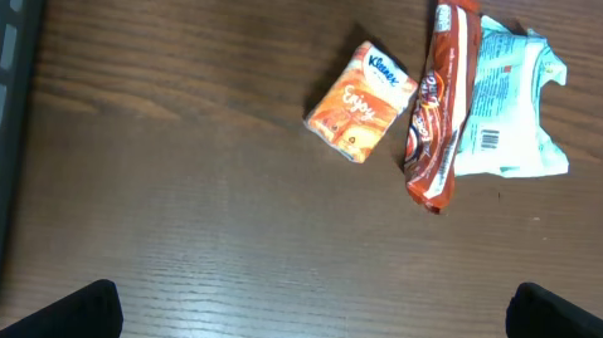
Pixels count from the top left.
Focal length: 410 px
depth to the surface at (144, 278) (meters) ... 0.301
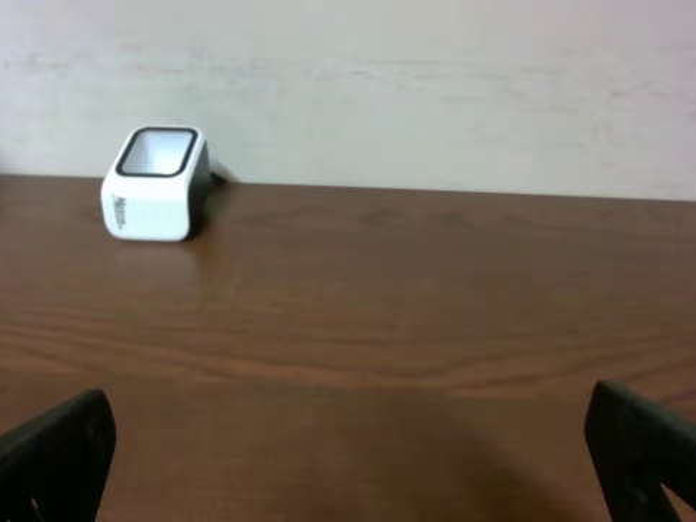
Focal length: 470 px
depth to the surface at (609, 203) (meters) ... 0.587
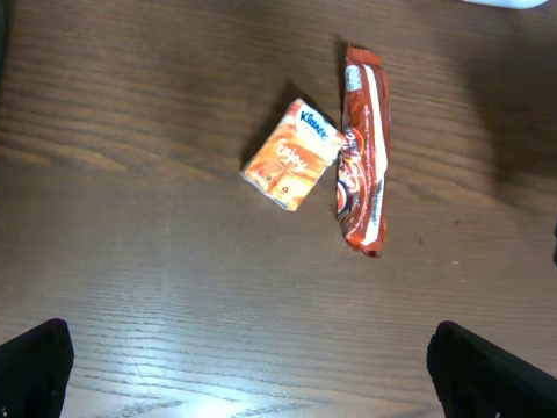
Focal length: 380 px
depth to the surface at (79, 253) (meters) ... 0.284
